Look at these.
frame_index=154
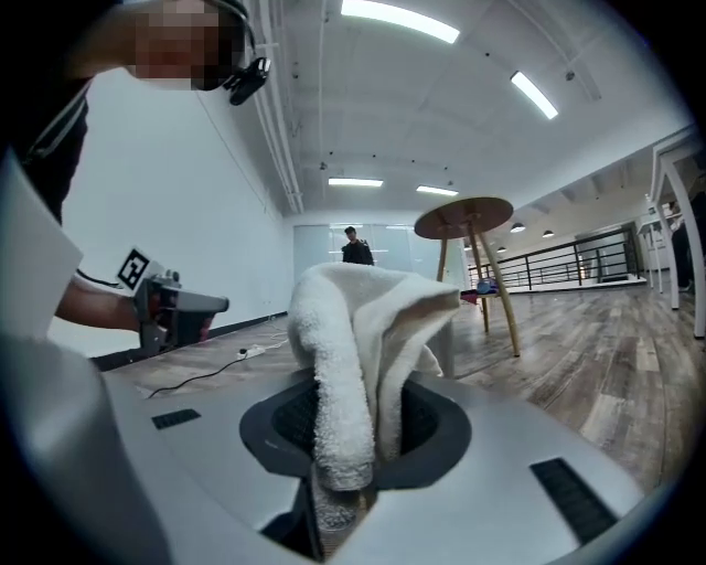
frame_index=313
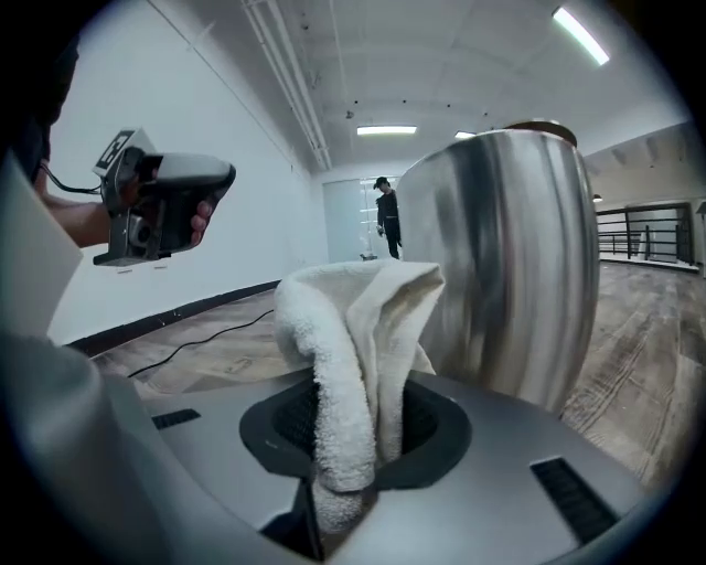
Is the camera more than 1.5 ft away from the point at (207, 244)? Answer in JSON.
{"result": true}

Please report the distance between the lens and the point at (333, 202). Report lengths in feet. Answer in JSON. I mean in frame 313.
{"result_ft": 13.0}

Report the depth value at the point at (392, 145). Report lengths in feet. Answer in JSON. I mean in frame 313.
{"result_ft": 11.6}

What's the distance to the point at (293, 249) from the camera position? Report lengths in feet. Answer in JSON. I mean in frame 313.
{"result_ft": 8.6}

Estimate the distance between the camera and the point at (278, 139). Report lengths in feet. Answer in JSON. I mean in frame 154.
{"result_ft": 6.5}

